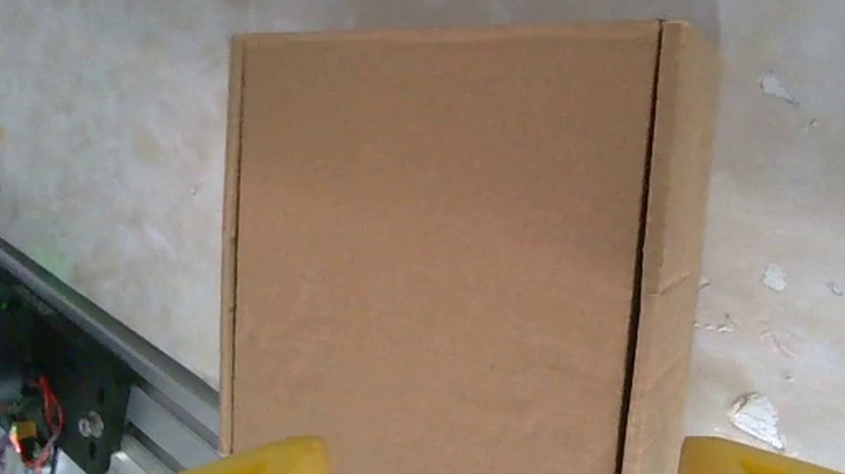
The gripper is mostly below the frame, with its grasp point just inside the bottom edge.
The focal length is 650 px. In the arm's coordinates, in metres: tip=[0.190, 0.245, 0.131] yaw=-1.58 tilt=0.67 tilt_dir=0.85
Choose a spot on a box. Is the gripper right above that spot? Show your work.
Box: pixel (465, 209)
Where the gripper would land: (662, 358)
Offset right in the picture ≈ -0.053 m
Offset up in the picture ≈ 0.037 m
Picture right, in the arm's axes = (cos(yaw), sin(yaw)) = (cos(-1.58), sin(-1.58)) = (-0.009, -1.000)
Picture up, in the arm's axes = (-sin(yaw), cos(yaw)) = (1.000, -0.009)
Move = offset right × picture right + offset up × picture up = -0.053 × (-0.009, -1.000) + 0.037 × (1.000, -0.009) = (0.037, 0.053) m
New position = tip + move = (0.190, 0.245) + (0.037, 0.053) = (0.227, 0.298) m
Distance to move = √(0.037² + 0.053²) = 0.065 m
Lined up (within 0.02 m)? 0.065 ≥ 0.02, so no
